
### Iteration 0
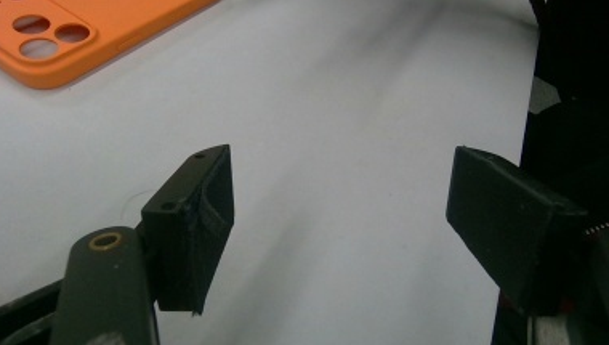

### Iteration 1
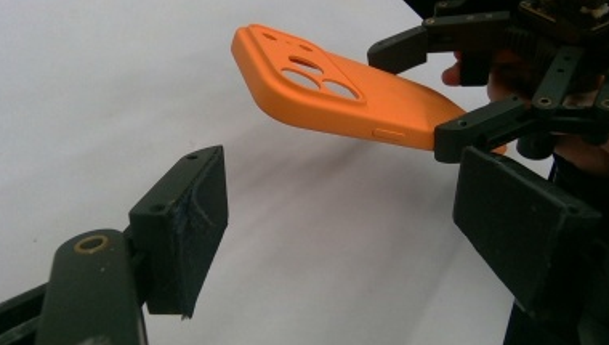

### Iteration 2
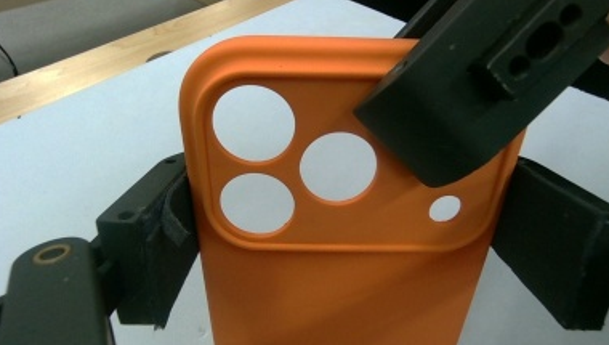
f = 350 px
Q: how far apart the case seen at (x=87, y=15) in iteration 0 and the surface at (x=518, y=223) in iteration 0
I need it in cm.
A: 23.9 cm
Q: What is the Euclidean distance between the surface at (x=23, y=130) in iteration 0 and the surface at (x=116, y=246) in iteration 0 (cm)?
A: 14.3 cm
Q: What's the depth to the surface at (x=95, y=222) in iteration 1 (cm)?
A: 17.3 cm
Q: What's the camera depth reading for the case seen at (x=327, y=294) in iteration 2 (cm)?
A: 9.4 cm
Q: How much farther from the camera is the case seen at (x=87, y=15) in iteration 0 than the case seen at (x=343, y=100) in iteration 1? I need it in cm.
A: 5.4 cm
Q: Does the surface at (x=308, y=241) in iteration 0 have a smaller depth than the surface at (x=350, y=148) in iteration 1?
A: yes
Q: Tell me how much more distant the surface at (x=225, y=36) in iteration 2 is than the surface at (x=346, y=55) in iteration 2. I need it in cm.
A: 33.0 cm
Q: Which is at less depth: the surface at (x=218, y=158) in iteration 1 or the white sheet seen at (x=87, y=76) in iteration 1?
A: the surface at (x=218, y=158) in iteration 1
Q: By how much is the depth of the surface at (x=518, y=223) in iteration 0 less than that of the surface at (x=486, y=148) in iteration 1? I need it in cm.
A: 7.8 cm
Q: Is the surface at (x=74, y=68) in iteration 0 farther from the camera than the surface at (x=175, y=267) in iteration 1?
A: yes
